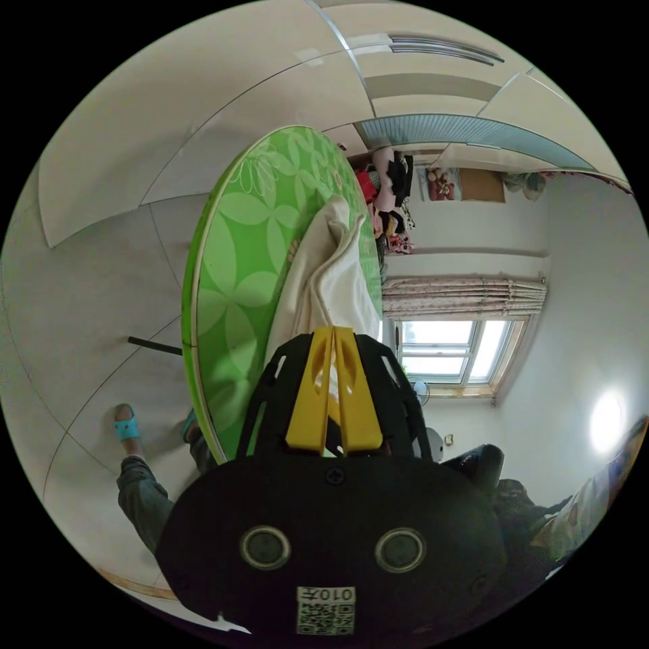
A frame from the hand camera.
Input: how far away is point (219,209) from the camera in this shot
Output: 115 mm.
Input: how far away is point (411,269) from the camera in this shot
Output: 2033 mm.
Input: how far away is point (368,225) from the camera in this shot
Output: 710 mm.
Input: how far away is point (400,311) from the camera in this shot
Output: 2251 mm.
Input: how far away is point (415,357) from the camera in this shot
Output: 3129 mm.
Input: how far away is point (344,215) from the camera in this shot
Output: 272 mm.
